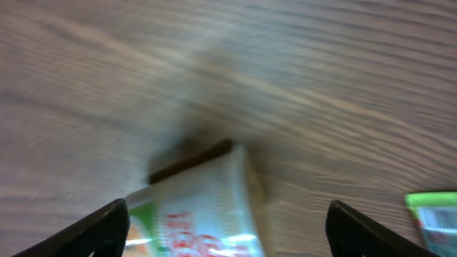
the green snack packet near 432,205 forward separation from the fingertips along the tool axis	10.4 centimeters
the green snack packet near 432,205 left/right of gripper	Right
